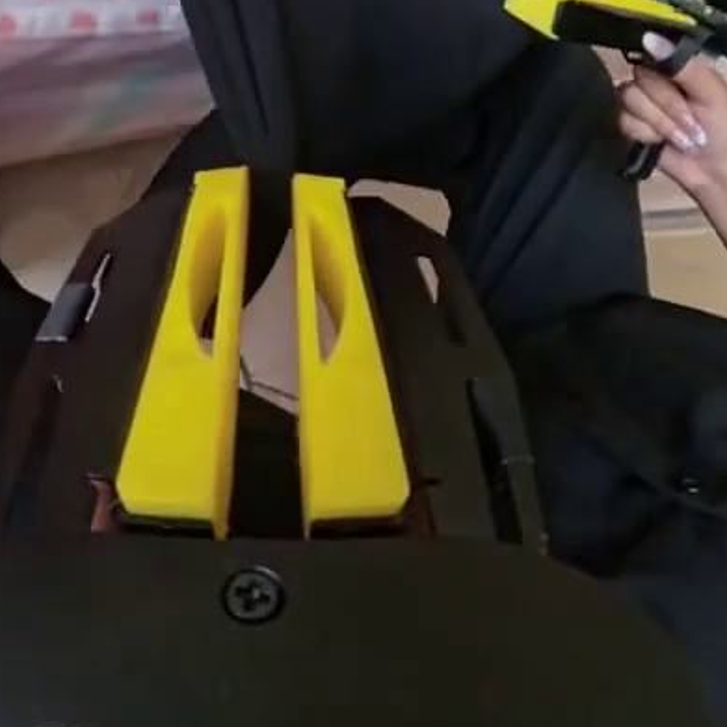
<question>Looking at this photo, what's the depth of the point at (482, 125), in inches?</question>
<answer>About 18 in.</answer>
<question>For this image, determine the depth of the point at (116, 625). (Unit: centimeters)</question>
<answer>About 5 cm.</answer>
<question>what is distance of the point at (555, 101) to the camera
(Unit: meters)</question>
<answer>About 0.43 m.</answer>
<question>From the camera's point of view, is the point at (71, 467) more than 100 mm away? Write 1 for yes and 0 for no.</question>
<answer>0</answer>
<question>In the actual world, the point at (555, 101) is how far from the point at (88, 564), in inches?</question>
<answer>About 20 in.</answer>
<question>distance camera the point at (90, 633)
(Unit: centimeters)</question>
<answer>About 5 cm.</answer>
